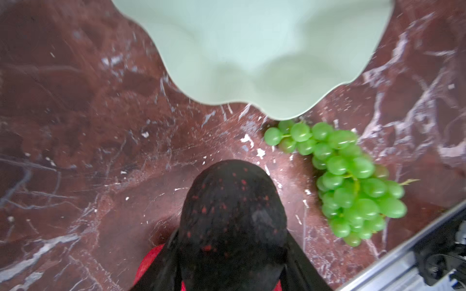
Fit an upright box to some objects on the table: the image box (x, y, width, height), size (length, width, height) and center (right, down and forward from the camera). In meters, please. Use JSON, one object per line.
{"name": "green grape bunch", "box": [264, 120, 151, 127], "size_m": [0.164, 0.080, 0.068], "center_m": [0.118, 0.031, 0.180]}

